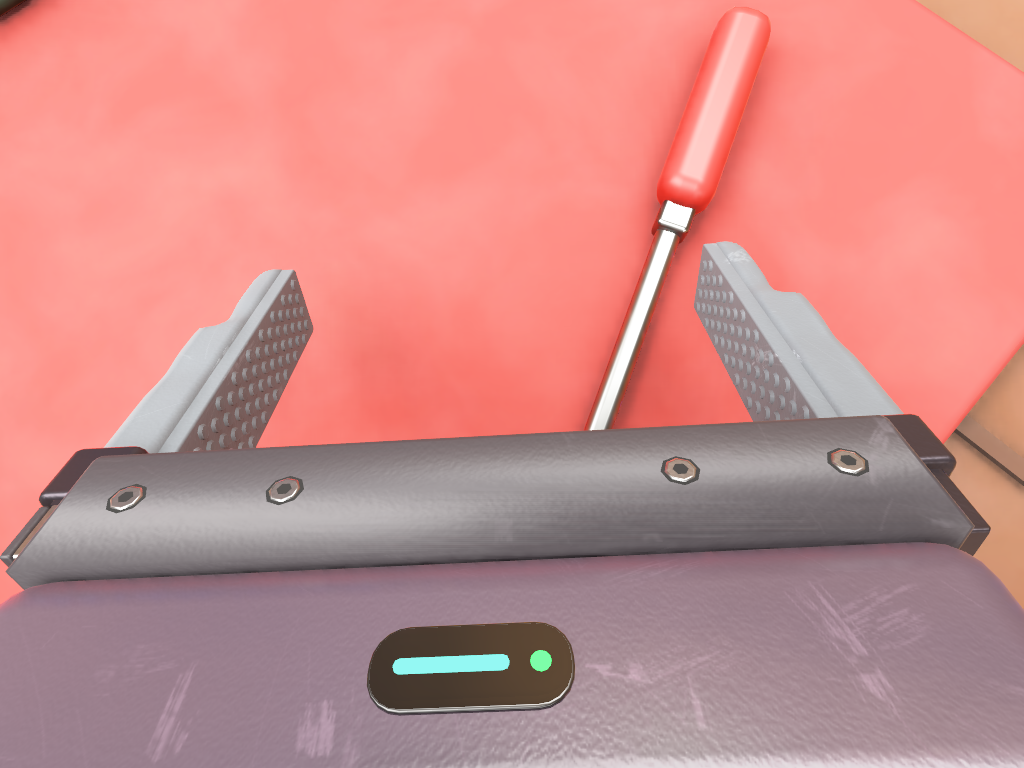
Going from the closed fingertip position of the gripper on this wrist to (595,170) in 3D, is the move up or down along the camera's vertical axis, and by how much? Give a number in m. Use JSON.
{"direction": "up", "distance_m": 0.046}

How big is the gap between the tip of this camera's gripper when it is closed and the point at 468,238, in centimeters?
4.0

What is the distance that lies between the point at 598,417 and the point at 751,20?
136 millimetres

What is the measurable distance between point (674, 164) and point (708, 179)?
0.45 inches

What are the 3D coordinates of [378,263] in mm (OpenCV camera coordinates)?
(-45, -41, 193)

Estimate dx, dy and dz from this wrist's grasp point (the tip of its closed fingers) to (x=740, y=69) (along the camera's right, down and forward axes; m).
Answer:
(0.075, -0.072, 0.018)

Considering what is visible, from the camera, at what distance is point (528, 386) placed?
184mm

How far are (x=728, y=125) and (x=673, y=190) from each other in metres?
0.03

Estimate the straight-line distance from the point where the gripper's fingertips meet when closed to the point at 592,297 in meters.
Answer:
0.04

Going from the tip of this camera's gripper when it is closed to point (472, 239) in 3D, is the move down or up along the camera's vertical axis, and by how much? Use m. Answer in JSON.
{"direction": "up", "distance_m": 0.022}

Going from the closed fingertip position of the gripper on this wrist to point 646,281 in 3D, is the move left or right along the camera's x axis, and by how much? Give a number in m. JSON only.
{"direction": "right", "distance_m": 0.046}

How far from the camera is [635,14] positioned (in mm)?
204

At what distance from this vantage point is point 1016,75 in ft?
0.64

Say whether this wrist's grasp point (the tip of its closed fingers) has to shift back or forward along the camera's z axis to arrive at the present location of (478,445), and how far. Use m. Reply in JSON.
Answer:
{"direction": "back", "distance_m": 0.084}

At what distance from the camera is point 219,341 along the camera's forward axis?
127 mm

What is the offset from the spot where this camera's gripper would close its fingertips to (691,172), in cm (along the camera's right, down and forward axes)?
(5.8, -3.7, 1.3)

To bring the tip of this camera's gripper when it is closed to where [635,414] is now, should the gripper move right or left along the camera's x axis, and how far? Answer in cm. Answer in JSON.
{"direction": "right", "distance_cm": 4.3}

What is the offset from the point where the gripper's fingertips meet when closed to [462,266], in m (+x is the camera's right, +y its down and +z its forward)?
(-0.013, -0.012, 0.030)

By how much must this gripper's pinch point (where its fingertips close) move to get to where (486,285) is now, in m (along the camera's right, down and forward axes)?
(-0.005, -0.006, 0.029)

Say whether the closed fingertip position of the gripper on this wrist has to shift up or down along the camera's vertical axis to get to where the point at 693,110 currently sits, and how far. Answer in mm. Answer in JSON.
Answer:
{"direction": "up", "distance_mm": 59}
